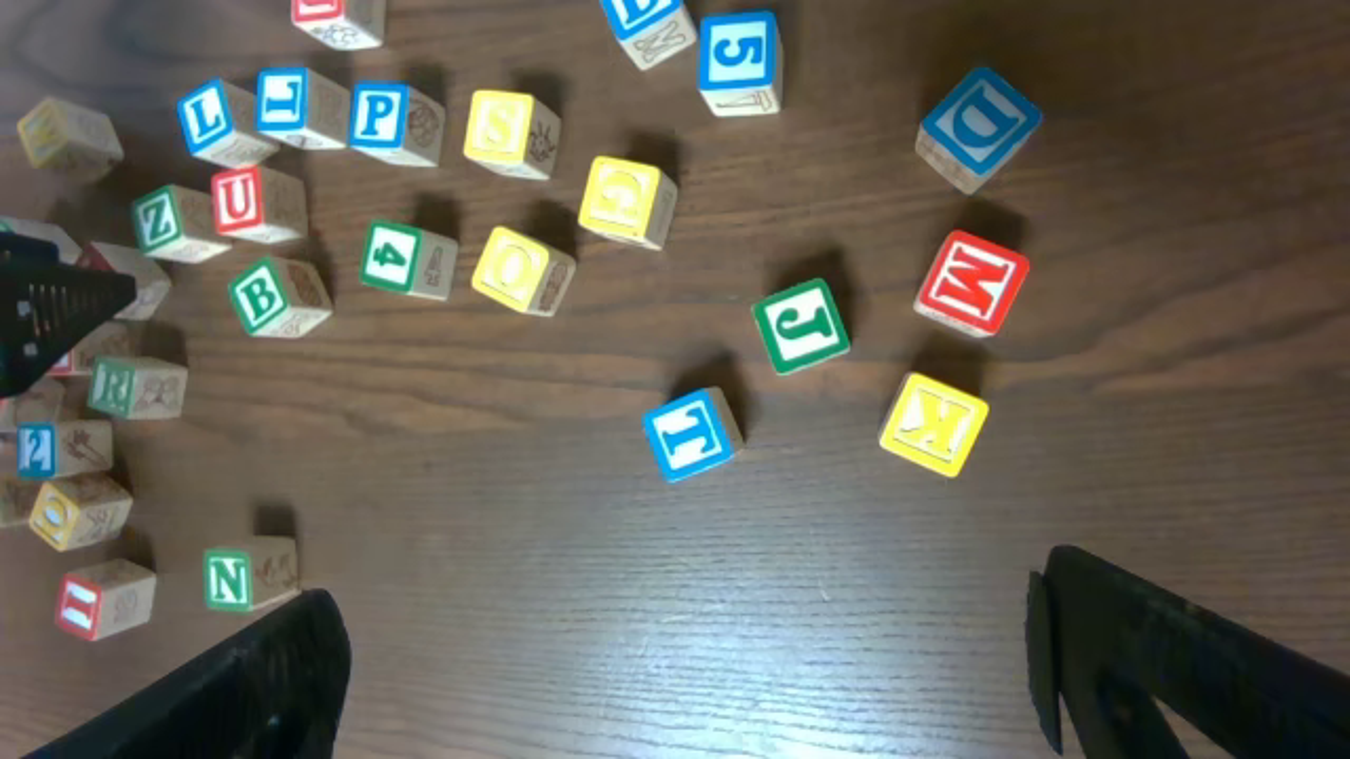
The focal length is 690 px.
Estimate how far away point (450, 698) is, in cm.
34.1
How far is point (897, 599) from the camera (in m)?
0.284
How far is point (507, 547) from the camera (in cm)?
33.2
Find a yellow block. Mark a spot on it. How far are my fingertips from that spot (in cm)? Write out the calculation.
Where the fingertips would meet: at (667, 627), depth ≈ 9.5 cm
Yellow block: at (935, 420), depth ≈ 25.1 cm
Ahead = object depth − fingertip depth = 25.1 − 9.5 = 15.6 cm
Right of the fingertips ≈ 9.8 cm
Down from the fingertips ≈ -1.9 cm
Distance = √(ahead² + right² + down²) = √(15.6² + 9.8² + (-1.9)²) = 18.5 cm
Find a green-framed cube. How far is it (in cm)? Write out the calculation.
Pixel: (798, 323)
Edges: (764, 342), (838, 312)
Size in the image = √((838 − 764)² + (342 − 312)²) = 80 px
Physical size ≈ 3.0 cm
Depth = focal length × physical size / size in the image = 690 × 3.0 / 80 = 25.9 cm
